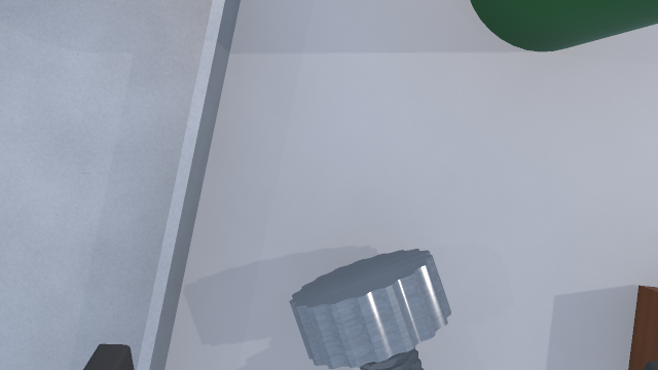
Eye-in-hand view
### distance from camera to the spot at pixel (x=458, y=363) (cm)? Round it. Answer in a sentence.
The camera is 16 cm from the spot at pixel (x=458, y=363).

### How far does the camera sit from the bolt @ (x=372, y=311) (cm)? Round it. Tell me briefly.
Around 12 cm.

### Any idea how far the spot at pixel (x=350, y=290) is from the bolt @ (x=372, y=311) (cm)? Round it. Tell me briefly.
Around 1 cm, point to point.

